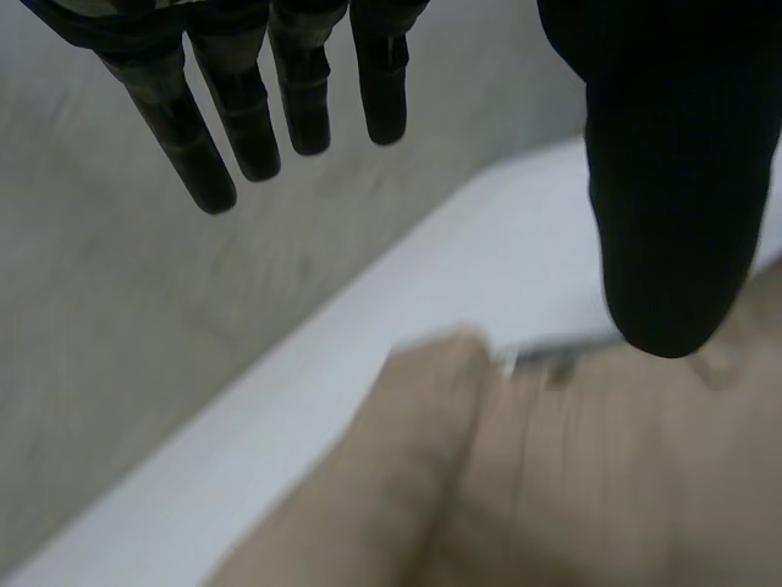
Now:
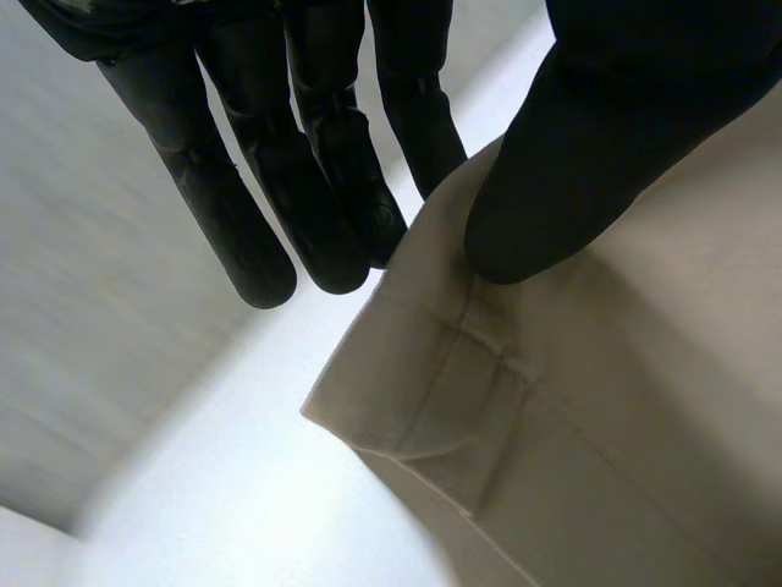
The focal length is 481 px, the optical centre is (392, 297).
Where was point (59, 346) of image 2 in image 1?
out of view
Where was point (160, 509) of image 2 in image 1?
out of view
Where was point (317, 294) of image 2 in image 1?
[134, 485]
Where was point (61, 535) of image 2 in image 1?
out of view
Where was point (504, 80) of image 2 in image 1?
[357, 283]
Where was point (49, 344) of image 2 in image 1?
out of view
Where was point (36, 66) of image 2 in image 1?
out of view
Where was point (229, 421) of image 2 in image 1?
out of view
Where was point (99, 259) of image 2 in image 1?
out of view
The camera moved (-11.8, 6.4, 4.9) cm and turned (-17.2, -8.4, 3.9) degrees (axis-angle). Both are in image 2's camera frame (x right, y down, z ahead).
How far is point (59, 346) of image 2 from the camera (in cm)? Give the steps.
Match in image 1: out of view, so can't triangulate
Estimated depth: about 53.9 cm
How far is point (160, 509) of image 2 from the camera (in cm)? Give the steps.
Match in image 1: out of view, so can't triangulate
Estimated depth: about 51.0 cm
